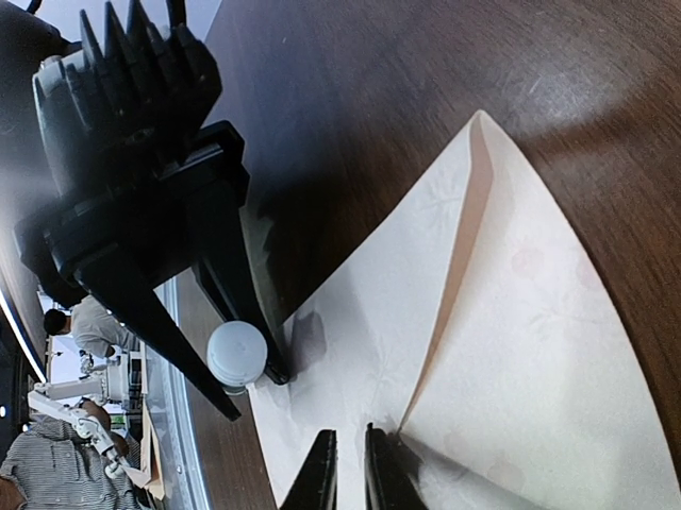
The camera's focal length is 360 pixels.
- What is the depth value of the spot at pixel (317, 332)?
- 4.9 inches
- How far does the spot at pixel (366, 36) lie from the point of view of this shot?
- 4.6 inches
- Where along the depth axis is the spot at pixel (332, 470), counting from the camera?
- 3.0 inches
